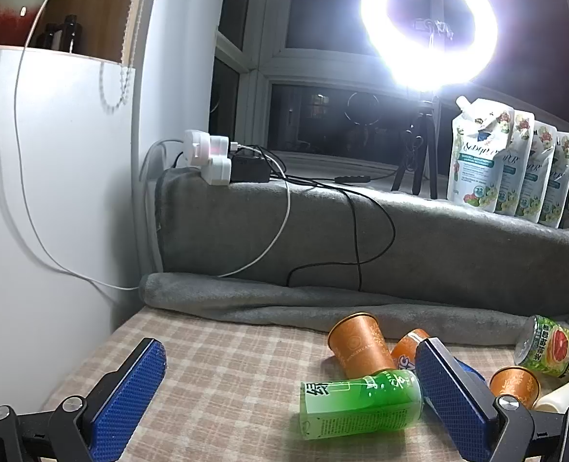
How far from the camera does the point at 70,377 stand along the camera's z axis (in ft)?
0.875

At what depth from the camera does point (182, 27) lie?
49.2 centimetres

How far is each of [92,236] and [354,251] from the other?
39.2 centimetres

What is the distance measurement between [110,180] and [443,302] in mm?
567

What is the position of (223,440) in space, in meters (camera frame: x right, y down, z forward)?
(-0.060, 0.198, 0.229)

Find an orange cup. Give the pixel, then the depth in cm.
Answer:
(358, 351), 30.8 cm

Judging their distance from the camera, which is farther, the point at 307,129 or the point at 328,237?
the point at 307,129

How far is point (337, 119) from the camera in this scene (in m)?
1.138

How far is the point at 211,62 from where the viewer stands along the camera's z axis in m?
0.668

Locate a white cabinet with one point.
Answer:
(6, 232)

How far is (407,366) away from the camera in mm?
298

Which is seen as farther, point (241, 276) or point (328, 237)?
point (241, 276)

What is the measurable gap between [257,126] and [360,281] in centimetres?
88.4

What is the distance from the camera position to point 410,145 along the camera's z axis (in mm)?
453

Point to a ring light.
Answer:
(430, 24)

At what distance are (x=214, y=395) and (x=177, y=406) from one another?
0.143ft

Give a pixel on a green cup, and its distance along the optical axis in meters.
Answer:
(360, 403), 0.230 meters

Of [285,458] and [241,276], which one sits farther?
[241,276]

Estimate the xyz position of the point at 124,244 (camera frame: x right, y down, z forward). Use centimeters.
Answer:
(-27.7, 1.8, 46.5)

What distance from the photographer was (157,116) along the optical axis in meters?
0.493

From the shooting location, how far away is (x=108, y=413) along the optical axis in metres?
0.061
